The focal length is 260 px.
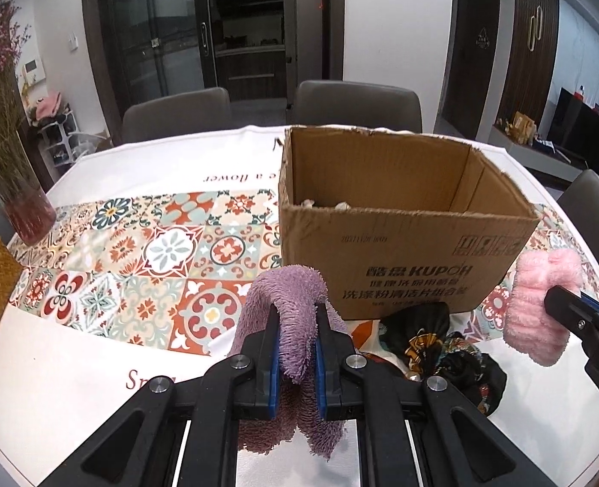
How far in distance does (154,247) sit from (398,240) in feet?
1.127

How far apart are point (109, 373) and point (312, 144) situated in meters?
0.361

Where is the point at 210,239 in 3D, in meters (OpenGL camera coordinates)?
(-0.130, 0.005, -0.370)

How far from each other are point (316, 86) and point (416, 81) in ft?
3.133

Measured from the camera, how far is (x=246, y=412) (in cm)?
6.4

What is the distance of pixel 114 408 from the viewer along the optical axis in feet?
0.637

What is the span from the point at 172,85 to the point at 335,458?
1890 millimetres

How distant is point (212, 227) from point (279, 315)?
318mm

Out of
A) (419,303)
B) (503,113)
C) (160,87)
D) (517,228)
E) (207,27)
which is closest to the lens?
(517,228)

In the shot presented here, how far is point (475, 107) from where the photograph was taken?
223.2 cm

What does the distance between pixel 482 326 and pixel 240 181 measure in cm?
45.7

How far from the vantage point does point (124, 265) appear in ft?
1.094

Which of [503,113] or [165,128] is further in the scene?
[503,113]

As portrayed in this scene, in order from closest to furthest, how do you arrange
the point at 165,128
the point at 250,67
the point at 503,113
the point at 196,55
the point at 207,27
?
the point at 165,128 → the point at 207,27 → the point at 196,55 → the point at 503,113 → the point at 250,67

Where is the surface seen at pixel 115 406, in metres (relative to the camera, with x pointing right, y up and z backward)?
(-0.203, -0.180, -0.196)

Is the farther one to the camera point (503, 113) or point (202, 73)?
point (503, 113)

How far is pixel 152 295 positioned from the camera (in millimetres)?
303

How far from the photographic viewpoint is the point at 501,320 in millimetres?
263

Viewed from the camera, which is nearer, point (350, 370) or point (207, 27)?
point (350, 370)

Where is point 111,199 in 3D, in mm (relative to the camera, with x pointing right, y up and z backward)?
(-406, 95, -459)

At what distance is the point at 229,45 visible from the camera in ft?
8.751

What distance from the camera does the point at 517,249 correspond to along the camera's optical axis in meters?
0.188

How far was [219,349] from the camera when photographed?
0.249 m
